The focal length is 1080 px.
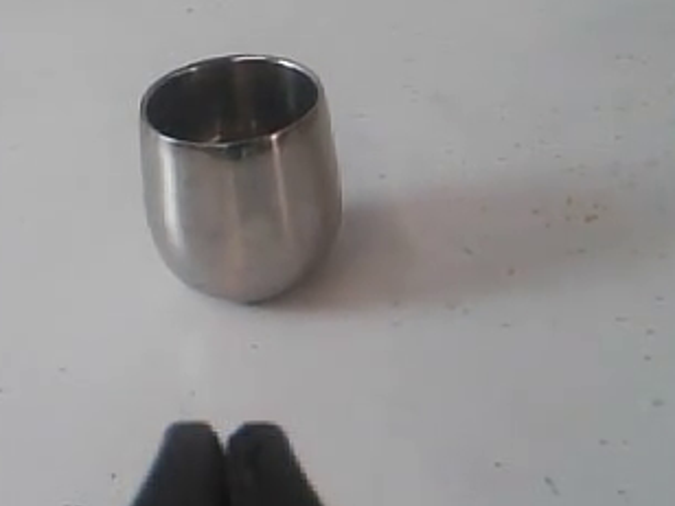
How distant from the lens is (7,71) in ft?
1.924

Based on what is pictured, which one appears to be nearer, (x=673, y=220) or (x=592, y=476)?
(x=592, y=476)

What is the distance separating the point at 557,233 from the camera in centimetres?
42.9

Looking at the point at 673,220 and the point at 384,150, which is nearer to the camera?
the point at 673,220

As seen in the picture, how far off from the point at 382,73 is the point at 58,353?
24.5 cm

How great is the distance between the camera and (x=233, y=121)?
41.4 centimetres

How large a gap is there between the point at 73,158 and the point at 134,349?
152 mm

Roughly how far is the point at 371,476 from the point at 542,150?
203 mm

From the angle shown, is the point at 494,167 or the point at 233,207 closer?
the point at 233,207

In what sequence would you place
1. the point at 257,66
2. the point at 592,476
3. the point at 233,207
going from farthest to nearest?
1. the point at 257,66
2. the point at 233,207
3. the point at 592,476

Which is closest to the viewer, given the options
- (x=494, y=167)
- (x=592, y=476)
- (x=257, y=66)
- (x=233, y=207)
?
(x=592, y=476)

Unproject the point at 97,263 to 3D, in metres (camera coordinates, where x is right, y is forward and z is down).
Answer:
(-0.096, 0.425, 0.005)

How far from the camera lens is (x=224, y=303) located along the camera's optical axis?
0.401 m

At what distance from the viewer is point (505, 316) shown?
1.273 ft

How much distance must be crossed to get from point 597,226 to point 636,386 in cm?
9.0

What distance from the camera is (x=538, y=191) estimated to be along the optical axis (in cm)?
45.4

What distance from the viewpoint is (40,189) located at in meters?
0.478

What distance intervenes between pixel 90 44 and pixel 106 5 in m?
0.059

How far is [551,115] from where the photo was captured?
50.4cm

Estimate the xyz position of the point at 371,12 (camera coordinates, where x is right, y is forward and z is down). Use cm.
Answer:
(1.9, 61.5, -13.7)

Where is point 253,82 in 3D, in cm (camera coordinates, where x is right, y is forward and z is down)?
(-3.2, 40.7, -6.5)

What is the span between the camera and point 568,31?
22.69 inches

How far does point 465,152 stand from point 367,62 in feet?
0.349
